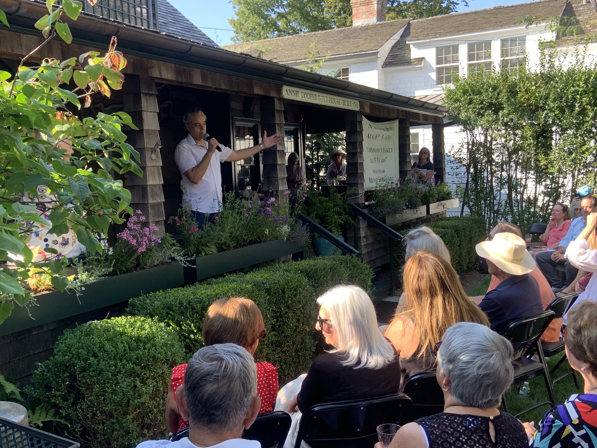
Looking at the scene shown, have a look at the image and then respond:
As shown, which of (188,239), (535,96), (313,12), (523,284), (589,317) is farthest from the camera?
(313,12)

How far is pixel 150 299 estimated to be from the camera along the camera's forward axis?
397 centimetres

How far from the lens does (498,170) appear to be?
508 inches

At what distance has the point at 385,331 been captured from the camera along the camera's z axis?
342 centimetres

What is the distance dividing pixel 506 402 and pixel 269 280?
2073mm

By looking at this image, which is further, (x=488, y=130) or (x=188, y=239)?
(x=488, y=130)

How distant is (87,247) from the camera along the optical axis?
1.82 meters

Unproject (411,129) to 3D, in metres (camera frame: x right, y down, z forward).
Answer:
(4.13, -3.46, 19.05)

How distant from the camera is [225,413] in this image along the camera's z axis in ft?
6.12

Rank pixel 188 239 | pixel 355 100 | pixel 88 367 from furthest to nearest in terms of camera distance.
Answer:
pixel 355 100
pixel 188 239
pixel 88 367

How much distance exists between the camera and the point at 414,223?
11.0m

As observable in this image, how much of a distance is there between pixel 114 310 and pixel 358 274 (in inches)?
107

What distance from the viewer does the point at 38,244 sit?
380cm

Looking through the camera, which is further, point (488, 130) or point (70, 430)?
point (488, 130)

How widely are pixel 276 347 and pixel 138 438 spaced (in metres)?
1.66

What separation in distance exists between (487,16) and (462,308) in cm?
2098

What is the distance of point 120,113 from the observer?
2184mm

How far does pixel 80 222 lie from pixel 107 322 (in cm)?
165

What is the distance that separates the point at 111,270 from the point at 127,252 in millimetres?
265

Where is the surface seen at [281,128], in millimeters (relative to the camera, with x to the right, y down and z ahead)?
(-219, -1261, 6918)

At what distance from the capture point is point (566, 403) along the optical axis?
2.25 m

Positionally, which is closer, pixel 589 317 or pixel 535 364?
pixel 589 317

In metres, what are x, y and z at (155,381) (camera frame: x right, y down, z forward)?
(-0.88, 0.96, 3.19)
